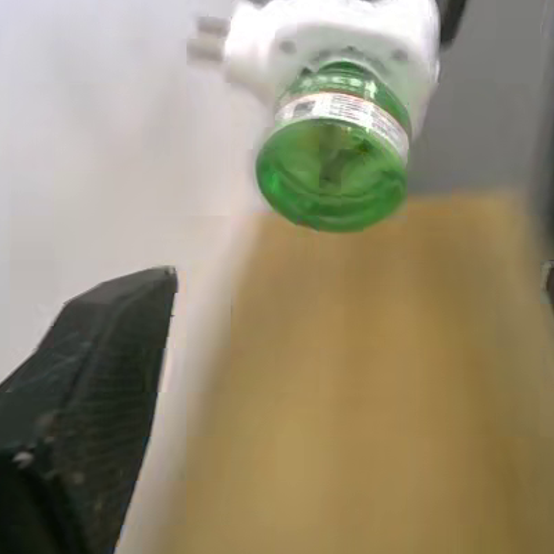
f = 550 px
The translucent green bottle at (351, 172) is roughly 3.6cm across.
